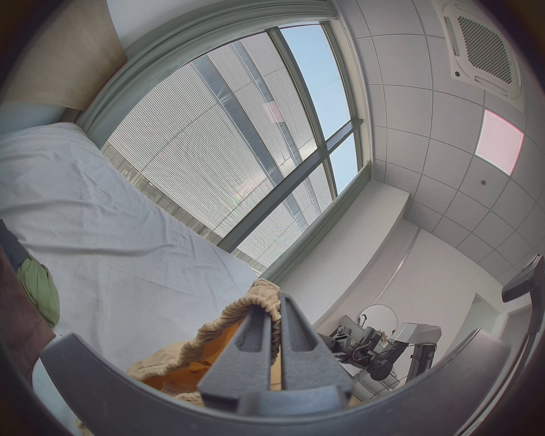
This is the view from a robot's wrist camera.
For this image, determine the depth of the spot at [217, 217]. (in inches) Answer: 52.9 in
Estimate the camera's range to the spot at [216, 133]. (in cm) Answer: 100.7 cm
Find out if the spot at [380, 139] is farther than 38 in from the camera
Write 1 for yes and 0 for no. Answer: 1
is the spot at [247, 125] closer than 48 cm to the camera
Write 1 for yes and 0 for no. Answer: 0
